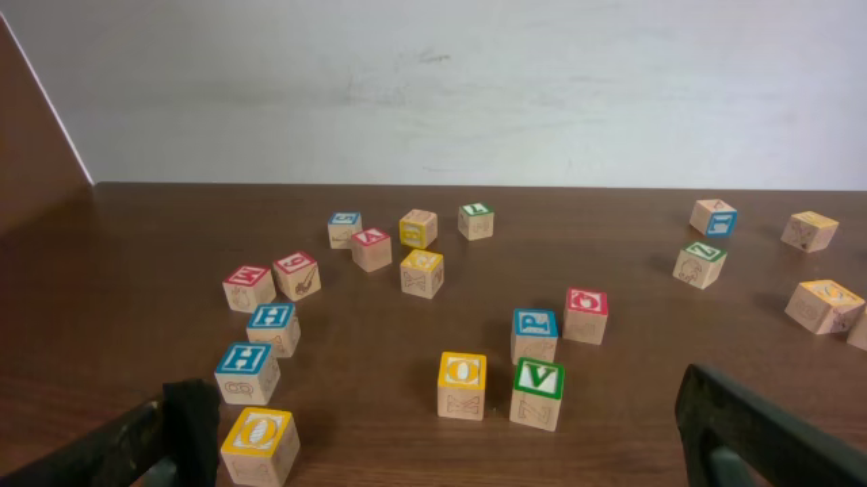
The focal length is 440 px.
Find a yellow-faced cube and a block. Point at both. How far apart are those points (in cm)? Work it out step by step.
Yellow-faced cube: pixel (827, 306), depth ≈ 34.1 cm
Block: pixel (462, 367), depth ≈ 29.0 cm
Difference across the image ≈ 29.1 cm
Depth difference = 34.1 - 29.0 = 5.1 cm
Distance = sqrt(difference across the image^2 + depth difference^2) = sqrt(29.1^2 + 5.1^2) = 29.5 cm
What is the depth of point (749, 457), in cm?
7.1
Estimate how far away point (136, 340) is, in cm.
36.2
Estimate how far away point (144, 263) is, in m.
0.464
